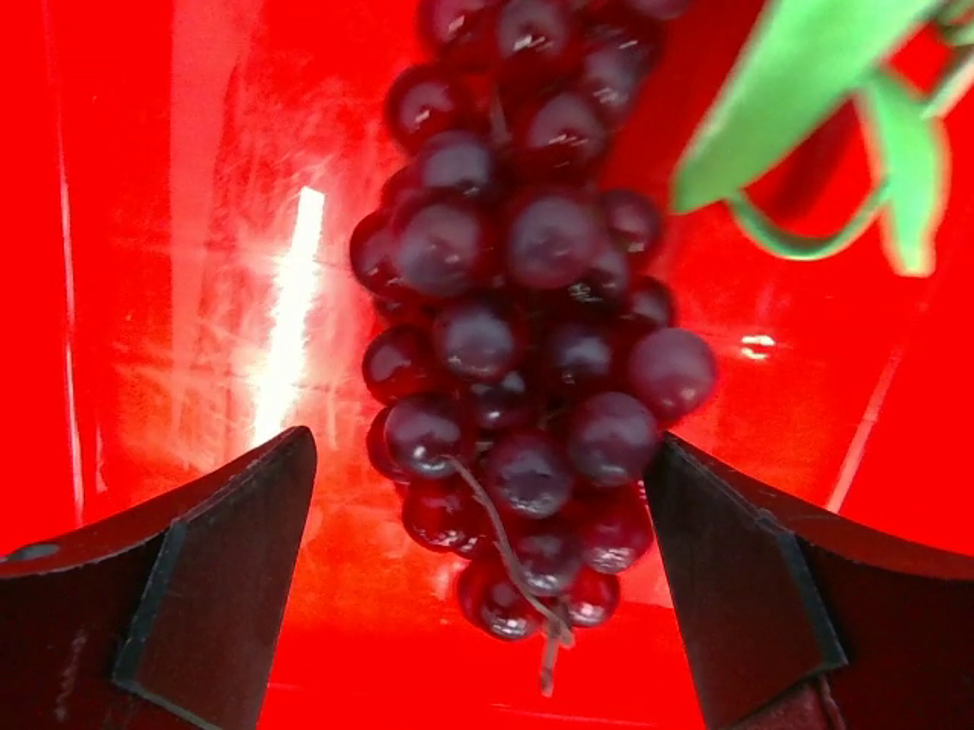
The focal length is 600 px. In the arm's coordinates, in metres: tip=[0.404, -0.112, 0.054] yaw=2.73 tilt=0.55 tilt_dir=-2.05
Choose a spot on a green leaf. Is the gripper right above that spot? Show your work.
Green leaf: pixel (810, 52)
Going straight down, the gripper lands at: (481, 447)
Offset right in the picture ~ 0.057 m
Offset up in the picture ~ 0.087 m
Picture right, in the arm's axes = (cos(yaw), sin(yaw)) = (cos(2.73), sin(2.73)) = (-0.916, 0.400)
Picture up, in the arm's axes = (-sin(yaw), cos(yaw)) = (-0.400, -0.916)
Move = offset right * picture right + offset up * picture up = 0.057 * (-0.916, 0.400) + 0.087 * (-0.400, -0.916) = (-0.087, -0.057) m
New position = tip + move = (0.404, -0.112) + (-0.087, -0.057) = (0.317, -0.169) m
Distance to move = sqrt((-0.087)**2 + (-0.057)**2) = 0.104 m
Lined up (within 0.02 m)? 0.104 >= 0.02, so no
